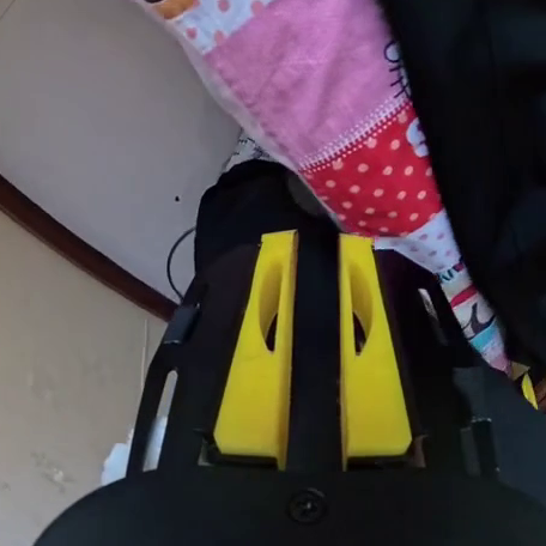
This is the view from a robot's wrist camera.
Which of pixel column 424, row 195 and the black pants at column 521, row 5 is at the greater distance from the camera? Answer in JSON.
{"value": "pixel column 424, row 195"}
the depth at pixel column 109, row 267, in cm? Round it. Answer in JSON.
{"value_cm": 125}
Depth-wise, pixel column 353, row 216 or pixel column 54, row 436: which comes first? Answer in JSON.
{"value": "pixel column 353, row 216"}
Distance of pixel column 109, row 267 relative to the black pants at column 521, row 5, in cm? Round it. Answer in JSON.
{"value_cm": 138}
